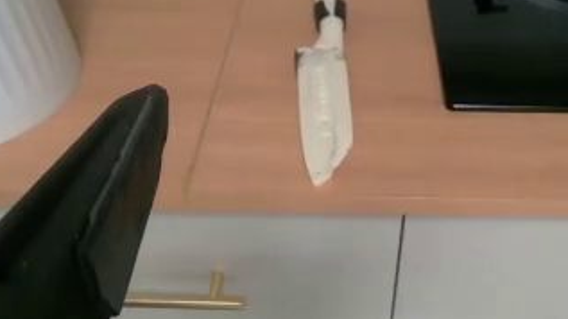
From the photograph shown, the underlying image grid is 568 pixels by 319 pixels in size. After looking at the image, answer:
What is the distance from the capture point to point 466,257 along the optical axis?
0.462 meters

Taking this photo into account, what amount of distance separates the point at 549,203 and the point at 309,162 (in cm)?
17.7

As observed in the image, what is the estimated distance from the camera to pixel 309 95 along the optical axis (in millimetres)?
481

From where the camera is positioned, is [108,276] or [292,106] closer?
[108,276]

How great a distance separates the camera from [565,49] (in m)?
0.510

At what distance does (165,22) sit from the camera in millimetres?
577

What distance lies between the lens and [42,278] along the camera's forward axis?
84 mm

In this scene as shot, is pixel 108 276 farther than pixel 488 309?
No

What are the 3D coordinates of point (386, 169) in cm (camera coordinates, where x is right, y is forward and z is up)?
(7.8, 43.7, -0.7)

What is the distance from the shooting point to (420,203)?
16.43 inches

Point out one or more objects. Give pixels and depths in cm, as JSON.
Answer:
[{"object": "knife", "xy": [325, 85], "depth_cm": 48.4}]

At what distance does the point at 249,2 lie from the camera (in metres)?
0.593

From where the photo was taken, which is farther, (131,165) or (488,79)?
(488,79)

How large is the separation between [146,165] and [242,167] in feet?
1.094

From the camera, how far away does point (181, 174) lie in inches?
17.74

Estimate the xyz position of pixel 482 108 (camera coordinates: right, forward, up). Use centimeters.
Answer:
(16.4, 46.7, 4.2)

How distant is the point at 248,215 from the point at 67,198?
336 millimetres

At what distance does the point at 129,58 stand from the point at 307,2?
0.594 feet
